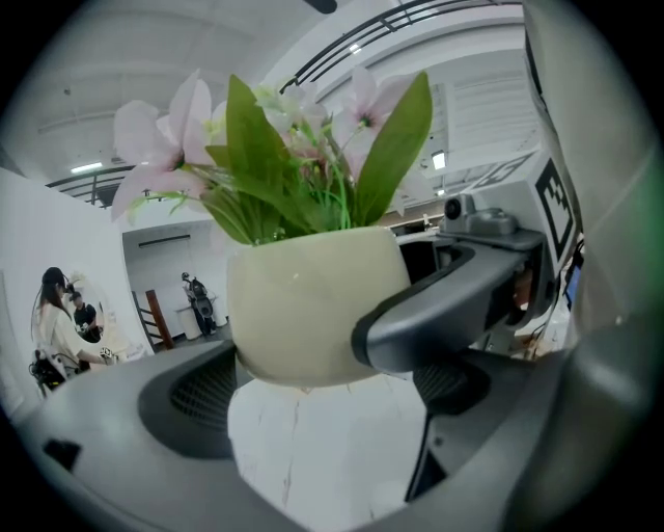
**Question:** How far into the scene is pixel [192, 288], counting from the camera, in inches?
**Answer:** about 97 inches

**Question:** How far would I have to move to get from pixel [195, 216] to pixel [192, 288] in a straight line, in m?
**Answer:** about 1.39 metres

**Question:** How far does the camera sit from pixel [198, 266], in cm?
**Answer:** about 308 centimetres

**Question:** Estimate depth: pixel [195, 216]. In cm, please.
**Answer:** about 222 centimetres

